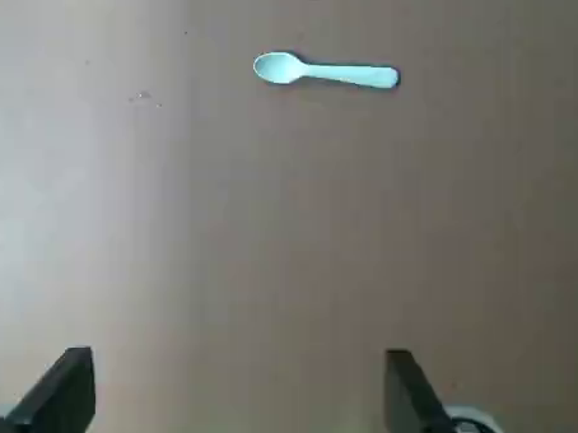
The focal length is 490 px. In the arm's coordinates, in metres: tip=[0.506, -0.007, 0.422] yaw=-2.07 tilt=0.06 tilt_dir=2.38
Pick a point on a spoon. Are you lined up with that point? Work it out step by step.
Spoon: pixel (281, 68)
Spot straight below the gripper: (269, 167)
Gap right in the image ~ 0.014 m
Gap up in the image ~ 0.110 m
Image right, in the arm's axes = (cos(yaw), sin(yaw)) = (cos(-2.07), sin(-2.07)) = (-0.479, -0.878)
Image up, in the arm's axes = (-sin(yaw), cos(yaw)) = (0.878, -0.479)
Move = gap right * image right + gap up * image up = 0.014 * (-0.479, -0.878) + 0.110 * (0.878, -0.479) = (0.090, -0.065) m
Goal = tip + move = (0.506, -0.007) + (0.090, -0.065) = (0.596, -0.072) m
Distance to move = sqrt(0.090**2 + (-0.065)**2) = 0.111 m
Lined up (within 0.02 m)? 0.111 >= 0.02, so no
